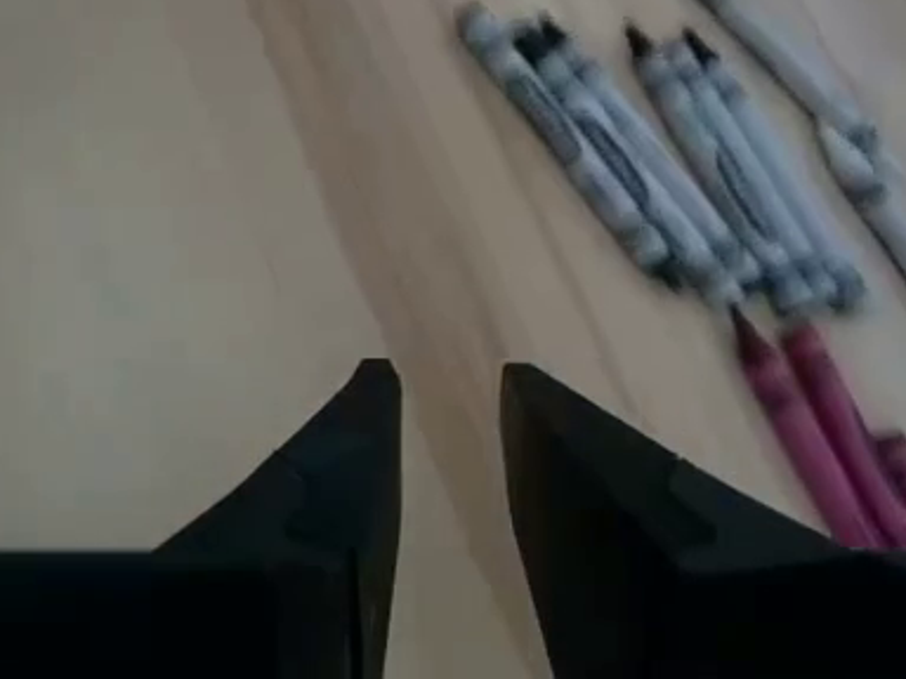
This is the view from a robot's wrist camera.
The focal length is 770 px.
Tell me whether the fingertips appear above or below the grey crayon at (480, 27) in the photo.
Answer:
In the photo, the fingertips are below the grey crayon at (480, 27).
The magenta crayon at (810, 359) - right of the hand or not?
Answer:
Yes.
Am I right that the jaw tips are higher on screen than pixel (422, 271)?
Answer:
No.
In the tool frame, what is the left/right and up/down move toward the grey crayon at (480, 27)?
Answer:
The in-plane displacement from the gripper axis to the grey crayon at (480, 27) amounts to 1.4 centimeters right and 4.2 centimeters up.
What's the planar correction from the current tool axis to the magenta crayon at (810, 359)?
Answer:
Go 9.5 centimeters right and 3.5 centimeters down.
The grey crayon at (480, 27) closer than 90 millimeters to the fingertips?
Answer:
No.
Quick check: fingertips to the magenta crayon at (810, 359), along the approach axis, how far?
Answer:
It's 7.5 centimeters.
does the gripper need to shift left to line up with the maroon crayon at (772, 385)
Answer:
No.
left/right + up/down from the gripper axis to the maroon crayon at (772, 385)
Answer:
It's 8.3 centimeters right and 3.9 centimeters down in the gripper's frame.
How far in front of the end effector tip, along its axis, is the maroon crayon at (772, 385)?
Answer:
Close to 6.9 centimeters.
